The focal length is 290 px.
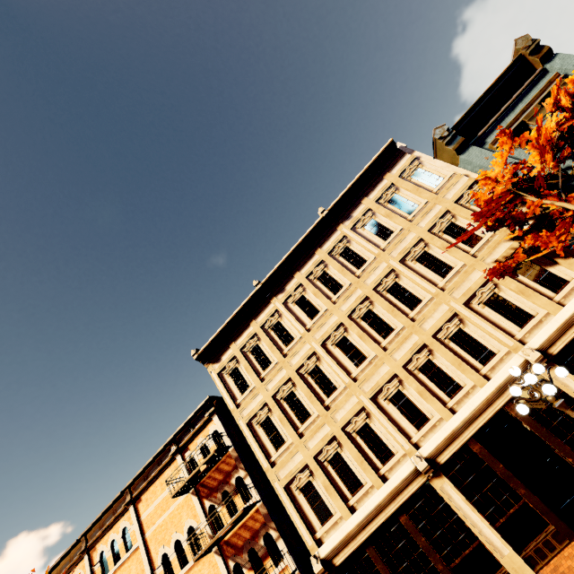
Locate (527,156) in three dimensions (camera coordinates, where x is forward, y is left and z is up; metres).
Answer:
(11.21, -9.41, 5.10)

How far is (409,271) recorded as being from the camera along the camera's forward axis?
1208 cm

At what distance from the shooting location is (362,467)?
10.5 meters

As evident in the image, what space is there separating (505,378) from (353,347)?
5174 mm

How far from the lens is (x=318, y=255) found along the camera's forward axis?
14453 mm

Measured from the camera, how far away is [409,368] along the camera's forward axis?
35.8 ft

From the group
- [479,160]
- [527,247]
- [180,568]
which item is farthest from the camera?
[180,568]

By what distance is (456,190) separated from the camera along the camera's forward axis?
1239 centimetres

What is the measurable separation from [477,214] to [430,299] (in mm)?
3477

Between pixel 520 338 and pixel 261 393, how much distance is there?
33.8 ft

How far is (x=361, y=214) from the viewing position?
14125mm

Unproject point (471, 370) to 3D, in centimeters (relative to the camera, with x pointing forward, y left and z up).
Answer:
(993, -638, -290)

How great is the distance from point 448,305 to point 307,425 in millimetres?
7444

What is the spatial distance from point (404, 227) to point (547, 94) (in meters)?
7.45

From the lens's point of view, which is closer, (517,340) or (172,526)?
(517,340)

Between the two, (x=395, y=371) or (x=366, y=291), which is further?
(x=366, y=291)

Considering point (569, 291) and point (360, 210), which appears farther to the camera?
point (360, 210)

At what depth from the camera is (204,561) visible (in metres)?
13.0

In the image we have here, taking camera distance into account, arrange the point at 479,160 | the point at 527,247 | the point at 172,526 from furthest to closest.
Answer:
the point at 172,526, the point at 479,160, the point at 527,247

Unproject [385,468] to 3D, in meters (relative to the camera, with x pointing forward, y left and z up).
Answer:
(10.23, -3.50, -6.47)

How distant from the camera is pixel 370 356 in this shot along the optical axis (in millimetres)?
11742

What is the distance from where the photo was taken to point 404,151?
47.2ft

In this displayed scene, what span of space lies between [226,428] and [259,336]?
5148 millimetres
